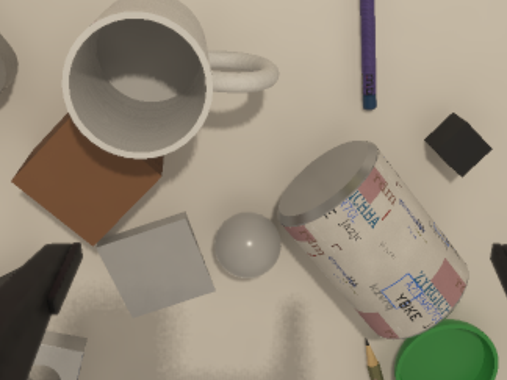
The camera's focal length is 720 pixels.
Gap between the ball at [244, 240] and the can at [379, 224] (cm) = 0.9
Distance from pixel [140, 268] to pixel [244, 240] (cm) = 8.1
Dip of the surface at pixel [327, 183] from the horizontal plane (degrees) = 90
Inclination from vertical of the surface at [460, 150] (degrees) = 90
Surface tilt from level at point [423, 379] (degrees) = 0
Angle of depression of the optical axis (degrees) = 70
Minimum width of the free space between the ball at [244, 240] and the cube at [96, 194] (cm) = 5.7
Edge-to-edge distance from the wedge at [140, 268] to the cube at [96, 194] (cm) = 1.8
